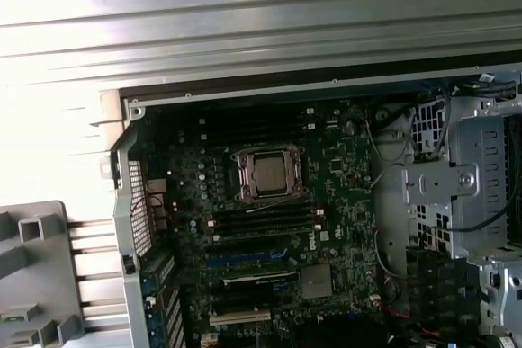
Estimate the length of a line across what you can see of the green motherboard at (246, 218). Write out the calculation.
Real span ≈ 30.2 cm
Edge pixels: (155, 224), (373, 212)
Span in the image = √((373 − 155)² + (224 − 212)²) = 218 px
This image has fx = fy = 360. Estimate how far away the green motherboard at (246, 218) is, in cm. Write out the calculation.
Distance = focal length × real span / span in the image = 360 × 30.2 / 218 = 49.9 cm
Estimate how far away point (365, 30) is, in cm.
49.4
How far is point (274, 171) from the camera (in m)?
0.483
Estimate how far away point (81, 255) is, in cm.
51.0
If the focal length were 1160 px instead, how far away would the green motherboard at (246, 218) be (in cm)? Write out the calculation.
Distance = focal length × real span / span in the image = 1160 × 30.2 / 218 = 160.7 cm
